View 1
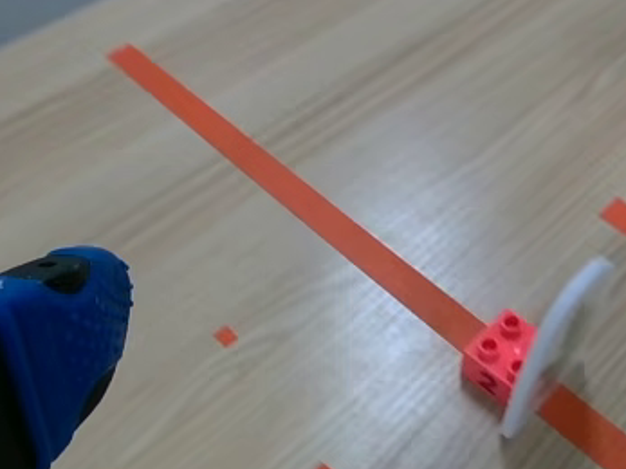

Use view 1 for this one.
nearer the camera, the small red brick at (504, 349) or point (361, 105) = small red brick at (504, 349)
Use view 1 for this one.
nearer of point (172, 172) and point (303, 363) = point (303, 363)
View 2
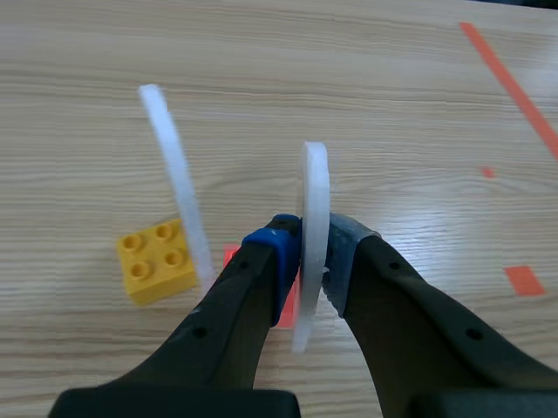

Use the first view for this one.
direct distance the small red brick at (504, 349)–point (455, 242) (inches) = 3.1
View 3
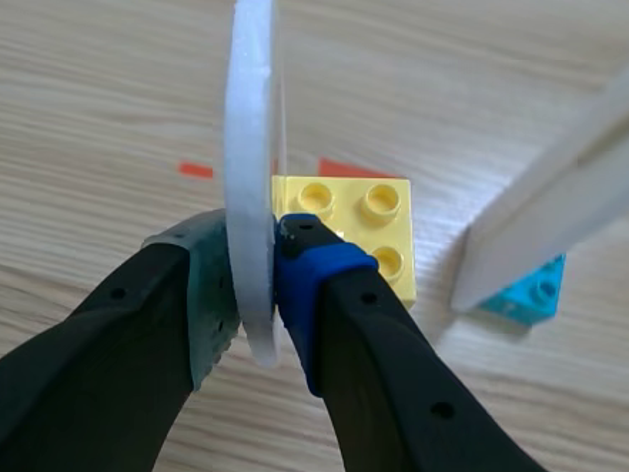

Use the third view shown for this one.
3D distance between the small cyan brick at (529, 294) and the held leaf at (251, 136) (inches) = 6.8
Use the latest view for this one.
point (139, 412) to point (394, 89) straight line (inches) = 9.0
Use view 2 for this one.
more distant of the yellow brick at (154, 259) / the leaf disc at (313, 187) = yellow brick
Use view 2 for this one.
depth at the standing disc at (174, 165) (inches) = 8.7
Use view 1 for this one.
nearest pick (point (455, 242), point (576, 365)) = point (576, 365)
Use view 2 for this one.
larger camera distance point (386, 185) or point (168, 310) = point (386, 185)
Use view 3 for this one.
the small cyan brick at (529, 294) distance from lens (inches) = 8.9
